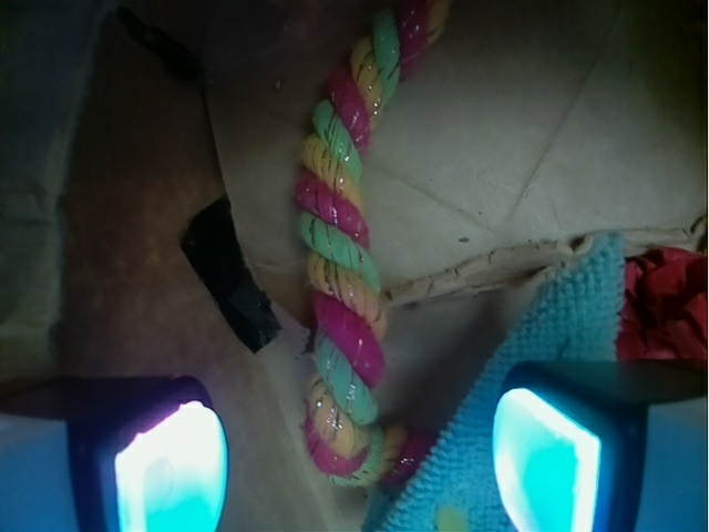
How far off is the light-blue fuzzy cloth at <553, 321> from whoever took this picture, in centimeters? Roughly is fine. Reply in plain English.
That's 9 cm.
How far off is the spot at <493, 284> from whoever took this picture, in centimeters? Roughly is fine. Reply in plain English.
12 cm.
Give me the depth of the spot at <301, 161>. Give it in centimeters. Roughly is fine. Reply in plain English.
Around 12 cm.
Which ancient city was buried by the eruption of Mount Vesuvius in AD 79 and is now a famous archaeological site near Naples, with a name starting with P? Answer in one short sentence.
The city was Pompeii.
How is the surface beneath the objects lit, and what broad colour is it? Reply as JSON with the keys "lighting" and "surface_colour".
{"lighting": "dim", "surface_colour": "brownish-grey"}
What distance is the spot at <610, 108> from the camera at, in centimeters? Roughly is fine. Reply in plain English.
The camera is 11 cm from the spot at <610, 108>.
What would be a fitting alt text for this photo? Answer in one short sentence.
A twisted pink, green and yellow rope lies beside a fuzzy blue cloth, seen between two glowing gripper fingers.
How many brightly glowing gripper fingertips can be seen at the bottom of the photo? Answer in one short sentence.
There are two glowing fingertips.
